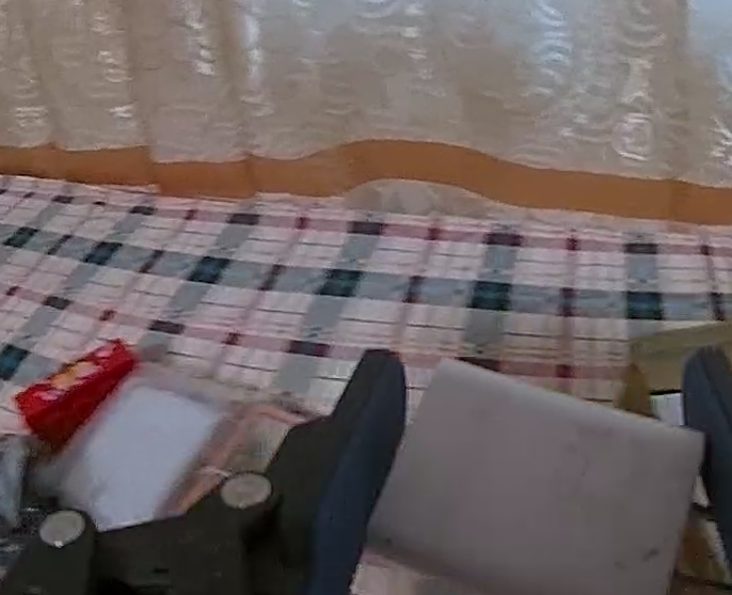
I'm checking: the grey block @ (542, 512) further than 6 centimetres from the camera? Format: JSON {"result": true}
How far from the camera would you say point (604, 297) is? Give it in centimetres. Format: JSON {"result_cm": 34}
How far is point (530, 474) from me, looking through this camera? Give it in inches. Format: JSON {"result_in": 4}
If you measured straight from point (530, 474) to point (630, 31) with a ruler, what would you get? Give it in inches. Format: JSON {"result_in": 12}
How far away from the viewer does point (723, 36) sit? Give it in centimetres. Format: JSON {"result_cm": 30}
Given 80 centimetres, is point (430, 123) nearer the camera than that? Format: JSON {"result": true}
